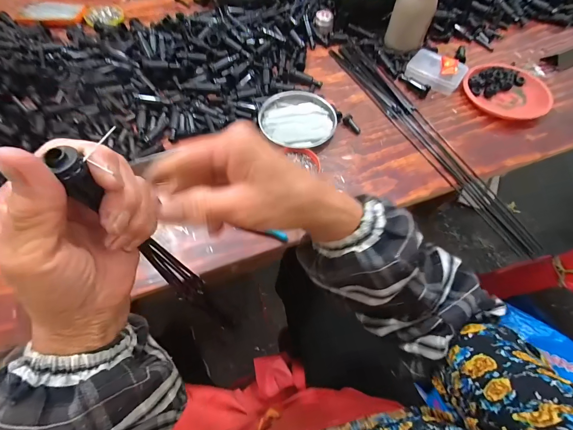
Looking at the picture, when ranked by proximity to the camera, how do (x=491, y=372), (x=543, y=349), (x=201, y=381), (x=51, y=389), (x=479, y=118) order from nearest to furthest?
(x=51, y=389) < (x=491, y=372) < (x=479, y=118) < (x=543, y=349) < (x=201, y=381)

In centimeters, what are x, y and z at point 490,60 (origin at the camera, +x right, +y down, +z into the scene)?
(44.9, -34.0, 64.0)

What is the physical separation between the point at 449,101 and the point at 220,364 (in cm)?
104.9

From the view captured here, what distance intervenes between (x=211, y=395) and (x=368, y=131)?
1.748 ft

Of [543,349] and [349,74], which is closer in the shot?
[349,74]

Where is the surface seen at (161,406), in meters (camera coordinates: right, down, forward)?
(-0.095, 0.145, 0.221)

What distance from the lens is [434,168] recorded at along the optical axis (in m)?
0.490

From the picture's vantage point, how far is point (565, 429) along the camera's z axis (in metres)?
0.166

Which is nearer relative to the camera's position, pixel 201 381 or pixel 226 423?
pixel 226 423

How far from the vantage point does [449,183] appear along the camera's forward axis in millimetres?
474

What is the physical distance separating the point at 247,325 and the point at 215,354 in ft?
0.487

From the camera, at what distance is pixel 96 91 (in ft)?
1.776

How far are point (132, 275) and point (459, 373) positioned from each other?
262 millimetres

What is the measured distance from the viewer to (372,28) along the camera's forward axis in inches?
25.66

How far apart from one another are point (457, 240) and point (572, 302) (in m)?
0.418

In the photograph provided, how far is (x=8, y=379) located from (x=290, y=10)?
805mm

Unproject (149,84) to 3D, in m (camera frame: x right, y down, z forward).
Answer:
(-0.256, -0.244, 0.543)

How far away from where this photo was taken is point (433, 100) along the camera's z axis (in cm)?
56.2

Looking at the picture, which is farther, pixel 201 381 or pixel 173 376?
pixel 201 381

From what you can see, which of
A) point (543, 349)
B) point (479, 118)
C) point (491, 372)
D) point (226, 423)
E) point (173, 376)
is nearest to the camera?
point (491, 372)

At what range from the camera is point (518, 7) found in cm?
69.3

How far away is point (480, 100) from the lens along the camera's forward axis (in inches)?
22.13

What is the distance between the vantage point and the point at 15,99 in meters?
0.523
